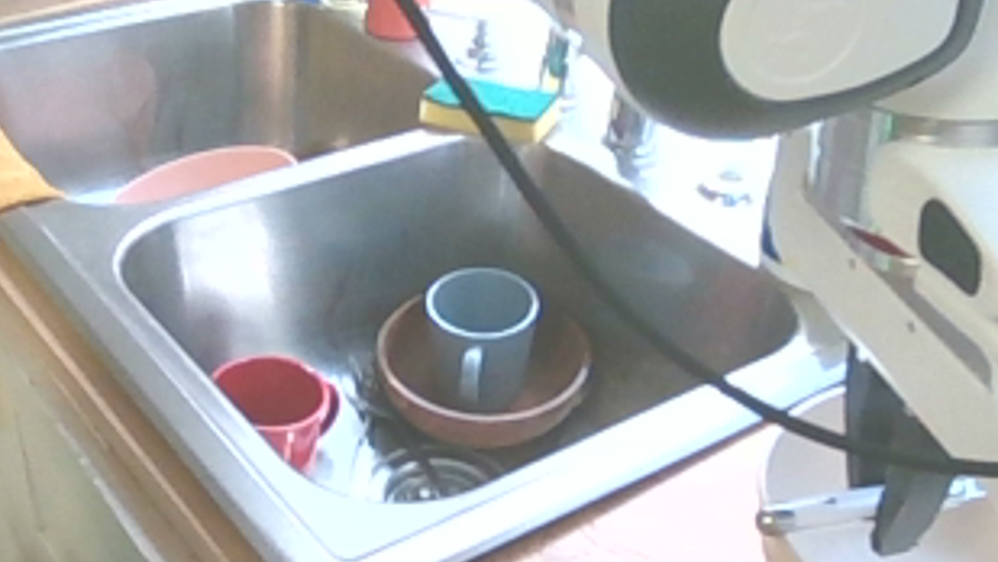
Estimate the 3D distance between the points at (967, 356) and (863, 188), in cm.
6.7
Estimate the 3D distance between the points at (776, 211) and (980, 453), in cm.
16.2
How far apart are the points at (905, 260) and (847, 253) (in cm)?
5.5
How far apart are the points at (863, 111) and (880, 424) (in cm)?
16.8
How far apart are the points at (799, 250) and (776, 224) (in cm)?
2.2
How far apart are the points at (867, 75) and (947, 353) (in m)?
0.129
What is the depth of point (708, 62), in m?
0.346
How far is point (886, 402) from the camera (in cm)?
52.3
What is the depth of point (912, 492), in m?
0.511
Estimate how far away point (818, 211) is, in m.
0.515
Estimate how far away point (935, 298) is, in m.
0.444
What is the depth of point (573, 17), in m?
0.383
